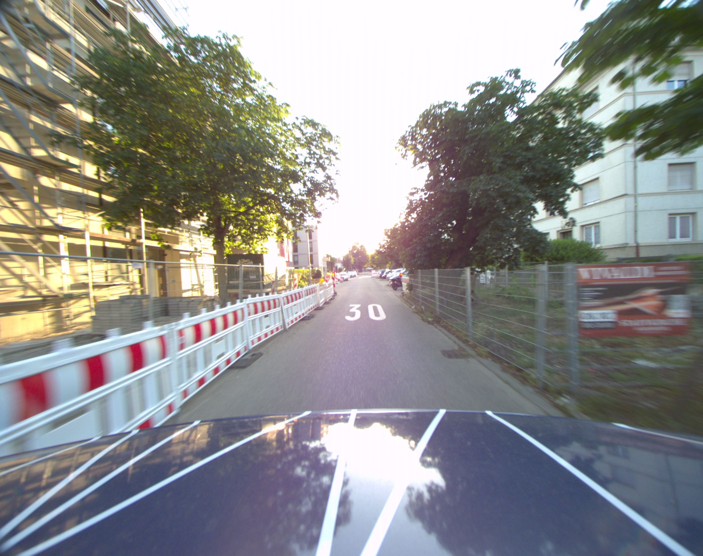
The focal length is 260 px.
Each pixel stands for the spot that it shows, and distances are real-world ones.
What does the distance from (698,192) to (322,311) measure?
76.3 ft

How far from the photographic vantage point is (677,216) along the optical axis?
15.7 metres

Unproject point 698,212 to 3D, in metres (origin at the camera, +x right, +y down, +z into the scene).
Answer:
(20.80, -3.92, 15.44)

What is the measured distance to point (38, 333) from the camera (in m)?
8.69

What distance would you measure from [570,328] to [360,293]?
16.6 m

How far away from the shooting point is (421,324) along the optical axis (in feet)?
26.6

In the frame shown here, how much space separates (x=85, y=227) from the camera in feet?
33.9

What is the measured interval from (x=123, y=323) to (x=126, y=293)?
513 centimetres

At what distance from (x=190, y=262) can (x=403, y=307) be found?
12841mm

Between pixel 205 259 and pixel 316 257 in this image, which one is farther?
pixel 316 257

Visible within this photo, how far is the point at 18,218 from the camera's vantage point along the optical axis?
7.35 meters

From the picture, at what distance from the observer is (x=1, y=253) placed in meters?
6.52

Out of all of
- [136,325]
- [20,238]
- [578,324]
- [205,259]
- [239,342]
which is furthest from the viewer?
[205,259]

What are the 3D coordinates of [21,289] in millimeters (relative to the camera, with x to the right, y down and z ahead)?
(-9152, 313, 7355)

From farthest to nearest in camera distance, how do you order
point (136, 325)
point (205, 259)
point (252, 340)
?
point (205, 259) → point (136, 325) → point (252, 340)

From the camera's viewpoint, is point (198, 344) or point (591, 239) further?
point (591, 239)

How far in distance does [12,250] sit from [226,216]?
621 centimetres

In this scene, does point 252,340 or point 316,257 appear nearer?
point 252,340

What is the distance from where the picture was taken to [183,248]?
46.6 ft

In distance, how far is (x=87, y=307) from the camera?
10215 millimetres

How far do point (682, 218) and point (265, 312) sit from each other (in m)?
24.7

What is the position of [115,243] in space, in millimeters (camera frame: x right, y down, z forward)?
(-9260, -1364, 10382)

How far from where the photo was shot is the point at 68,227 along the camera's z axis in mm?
8679
